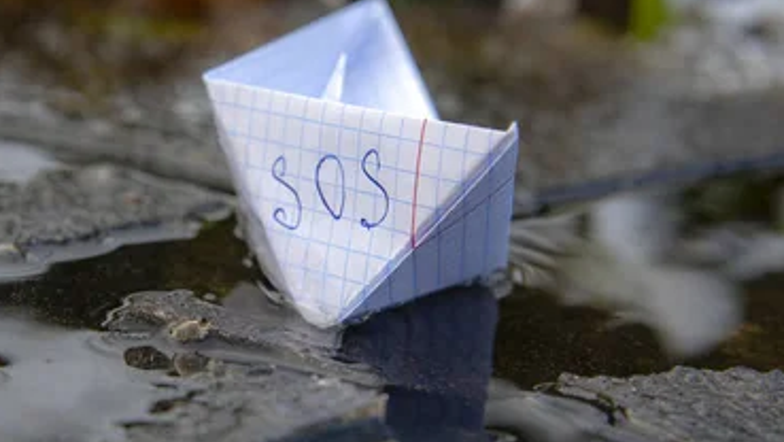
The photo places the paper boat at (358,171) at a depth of 42 centimeters.
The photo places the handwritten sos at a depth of 43 centimeters.
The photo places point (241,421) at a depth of 38 centimeters.
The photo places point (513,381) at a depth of 41 centimeters.
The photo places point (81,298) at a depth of 44 centimeters.
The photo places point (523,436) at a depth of 39 centimeters.
